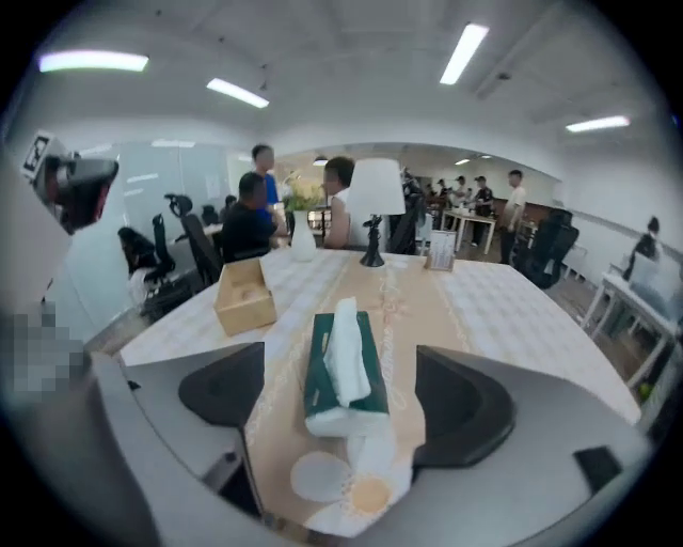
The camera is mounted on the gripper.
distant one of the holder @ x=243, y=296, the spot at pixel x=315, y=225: spot at pixel x=315, y=225
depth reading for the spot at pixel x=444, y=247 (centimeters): 53
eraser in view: No.
